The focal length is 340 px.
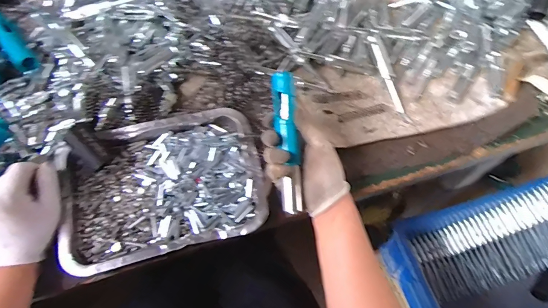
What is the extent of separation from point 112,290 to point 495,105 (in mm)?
1015

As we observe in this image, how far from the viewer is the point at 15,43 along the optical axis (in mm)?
560

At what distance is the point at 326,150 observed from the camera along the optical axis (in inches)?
16.69

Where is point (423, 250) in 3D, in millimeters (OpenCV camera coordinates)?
(311, 201, 714)

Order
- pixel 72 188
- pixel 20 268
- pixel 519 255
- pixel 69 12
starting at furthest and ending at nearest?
pixel 519 255 → pixel 69 12 → pixel 72 188 → pixel 20 268

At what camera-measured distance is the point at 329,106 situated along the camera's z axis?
542 mm

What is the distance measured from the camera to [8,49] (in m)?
0.555

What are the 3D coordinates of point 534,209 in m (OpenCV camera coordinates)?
(0.529, 0.113, 0.696)

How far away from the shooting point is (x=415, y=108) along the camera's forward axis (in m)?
0.533

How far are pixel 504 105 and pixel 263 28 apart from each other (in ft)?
1.289

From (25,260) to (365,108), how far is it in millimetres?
499

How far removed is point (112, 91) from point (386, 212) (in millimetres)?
697

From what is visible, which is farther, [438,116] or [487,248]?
[487,248]

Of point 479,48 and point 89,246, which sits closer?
point 89,246

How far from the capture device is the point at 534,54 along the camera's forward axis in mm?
580

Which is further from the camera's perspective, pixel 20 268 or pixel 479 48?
pixel 479 48

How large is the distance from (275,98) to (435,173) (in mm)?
262

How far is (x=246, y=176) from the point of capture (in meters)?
0.467

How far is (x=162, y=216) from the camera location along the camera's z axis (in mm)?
446

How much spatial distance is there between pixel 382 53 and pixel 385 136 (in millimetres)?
141

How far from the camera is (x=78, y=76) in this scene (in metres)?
0.507

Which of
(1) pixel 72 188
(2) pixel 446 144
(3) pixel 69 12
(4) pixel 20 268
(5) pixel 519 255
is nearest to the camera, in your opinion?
(4) pixel 20 268

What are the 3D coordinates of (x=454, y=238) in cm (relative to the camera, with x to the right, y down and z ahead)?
(38.3, 17.9, 72.6)
